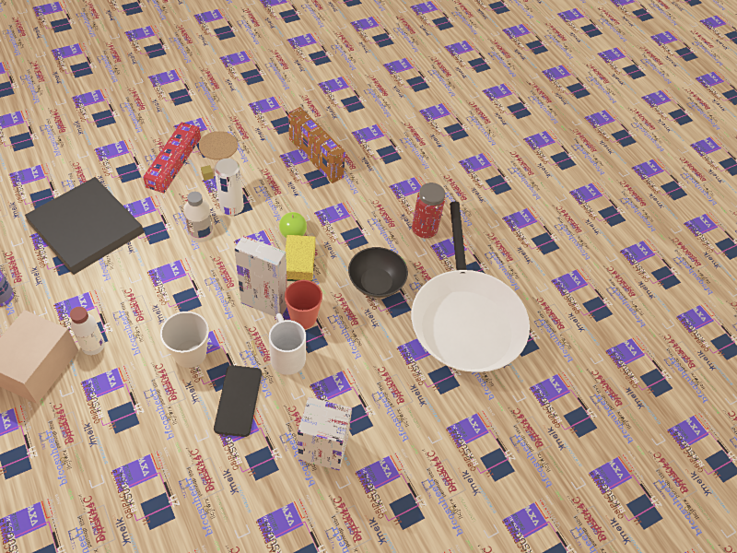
How far from point (408, 252) is the box at (316, 145)?
Options: 33 cm | 46 cm
-> 33 cm
For the cup at (186, 337) and the box at (316, 145), which is farther from the camera?
Options: the cup | the box
-> the box
does the bowl at (378, 272) exceed 210 cm in distance from the camera
Options: No | Yes
-> No
Which object, point (543, 82) or point (244, 198), has more distance to the camera?
Options: point (244, 198) | point (543, 82)
-> point (543, 82)
